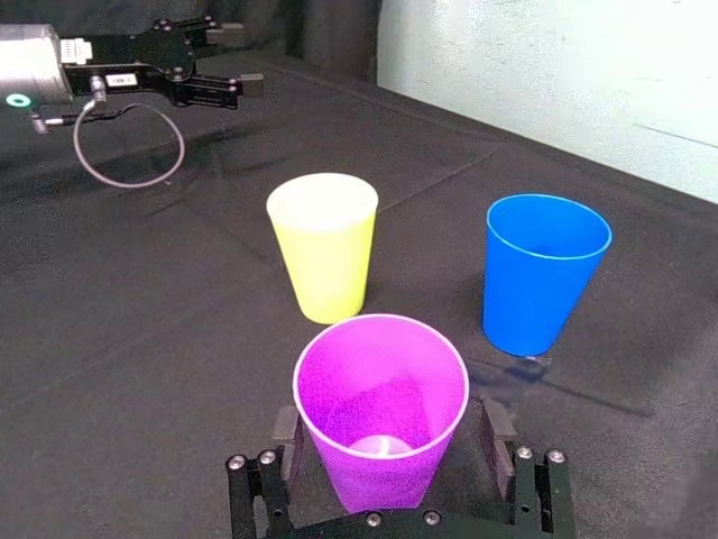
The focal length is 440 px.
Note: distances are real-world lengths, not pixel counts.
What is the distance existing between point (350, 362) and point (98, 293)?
0.227 metres

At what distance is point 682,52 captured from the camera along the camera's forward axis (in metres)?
0.573

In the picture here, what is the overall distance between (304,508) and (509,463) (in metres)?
0.104

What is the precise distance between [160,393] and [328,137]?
0.361 meters

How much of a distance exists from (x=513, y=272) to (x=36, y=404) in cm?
27.5

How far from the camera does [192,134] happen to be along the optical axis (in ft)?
1.758

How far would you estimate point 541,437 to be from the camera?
0.229m

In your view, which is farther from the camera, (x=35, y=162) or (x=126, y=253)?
(x=35, y=162)

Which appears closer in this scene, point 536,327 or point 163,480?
point 163,480

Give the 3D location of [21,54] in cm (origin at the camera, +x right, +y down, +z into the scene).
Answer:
(-24.6, -16.0, 31.6)

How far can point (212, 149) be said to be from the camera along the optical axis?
0.501m

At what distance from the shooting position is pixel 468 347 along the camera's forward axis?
276 millimetres

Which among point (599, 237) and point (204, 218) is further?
point (204, 218)

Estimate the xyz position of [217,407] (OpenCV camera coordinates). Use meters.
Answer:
(-0.082, 0.073, 0.246)

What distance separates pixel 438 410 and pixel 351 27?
0.826m

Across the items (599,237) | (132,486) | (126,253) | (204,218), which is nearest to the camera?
(132,486)

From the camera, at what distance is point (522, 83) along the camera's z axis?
0.765m

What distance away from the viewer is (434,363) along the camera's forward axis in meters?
0.185

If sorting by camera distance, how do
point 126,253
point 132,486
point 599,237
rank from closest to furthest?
1. point 132,486
2. point 599,237
3. point 126,253

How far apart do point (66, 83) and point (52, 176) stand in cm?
16.3

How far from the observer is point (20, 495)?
0.211 m

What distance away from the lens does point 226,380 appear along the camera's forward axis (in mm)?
260

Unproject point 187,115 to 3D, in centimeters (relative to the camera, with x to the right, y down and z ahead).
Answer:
(-23.3, -21.5, 58.5)
